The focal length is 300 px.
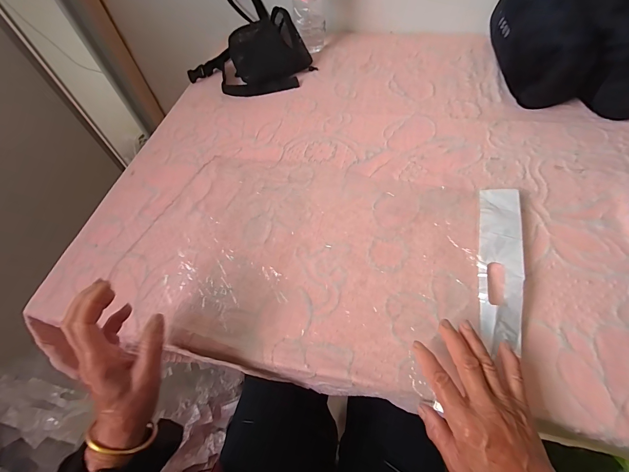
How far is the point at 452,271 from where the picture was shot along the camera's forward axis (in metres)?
0.390

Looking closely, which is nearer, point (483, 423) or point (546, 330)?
point (483, 423)

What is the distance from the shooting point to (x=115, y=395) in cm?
27.2

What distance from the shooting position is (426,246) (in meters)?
0.413

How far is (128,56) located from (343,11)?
0.683m

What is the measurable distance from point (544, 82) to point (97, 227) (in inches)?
29.98

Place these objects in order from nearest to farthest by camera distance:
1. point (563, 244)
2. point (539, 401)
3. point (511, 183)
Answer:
1. point (539, 401)
2. point (563, 244)
3. point (511, 183)

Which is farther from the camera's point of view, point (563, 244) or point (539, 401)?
point (563, 244)

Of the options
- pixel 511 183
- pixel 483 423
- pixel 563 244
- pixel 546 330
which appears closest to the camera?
pixel 483 423

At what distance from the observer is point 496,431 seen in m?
0.254

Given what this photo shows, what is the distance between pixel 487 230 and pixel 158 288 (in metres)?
0.443

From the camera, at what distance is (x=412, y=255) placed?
1.339ft

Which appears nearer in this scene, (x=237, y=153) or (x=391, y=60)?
(x=237, y=153)

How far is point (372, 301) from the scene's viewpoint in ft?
1.236

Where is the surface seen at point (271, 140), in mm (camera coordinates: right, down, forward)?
(-79, -177, 562)

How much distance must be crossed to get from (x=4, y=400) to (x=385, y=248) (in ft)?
3.656

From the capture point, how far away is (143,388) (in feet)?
0.920

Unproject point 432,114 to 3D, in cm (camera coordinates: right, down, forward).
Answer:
(22.0, -22.6, 56.6)

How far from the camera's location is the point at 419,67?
0.655 m

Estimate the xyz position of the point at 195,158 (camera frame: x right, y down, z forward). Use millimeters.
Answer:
(-213, -139, 542)

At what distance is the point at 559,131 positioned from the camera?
20.13 inches

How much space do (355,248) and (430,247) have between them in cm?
10.1

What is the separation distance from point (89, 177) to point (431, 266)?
117.3 cm
